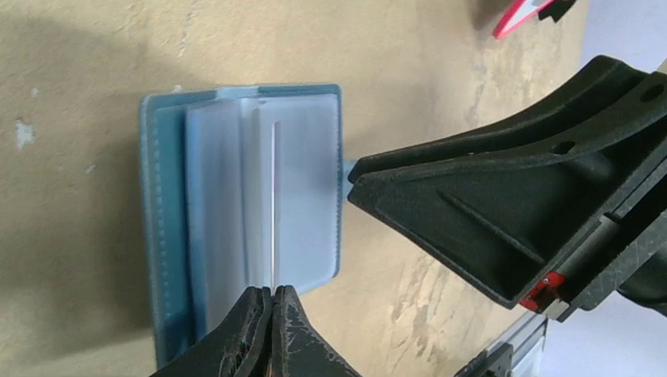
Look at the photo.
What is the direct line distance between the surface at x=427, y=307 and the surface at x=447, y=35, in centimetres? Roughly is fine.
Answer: about 21 centimetres
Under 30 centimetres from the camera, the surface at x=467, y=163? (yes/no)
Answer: yes
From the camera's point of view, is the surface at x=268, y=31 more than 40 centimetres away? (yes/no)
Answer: no
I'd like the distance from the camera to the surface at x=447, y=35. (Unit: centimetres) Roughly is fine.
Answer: about 35 centimetres
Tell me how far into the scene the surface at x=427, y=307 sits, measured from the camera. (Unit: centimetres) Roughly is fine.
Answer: about 40 centimetres
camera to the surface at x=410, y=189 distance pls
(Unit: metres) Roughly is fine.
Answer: about 0.20 metres
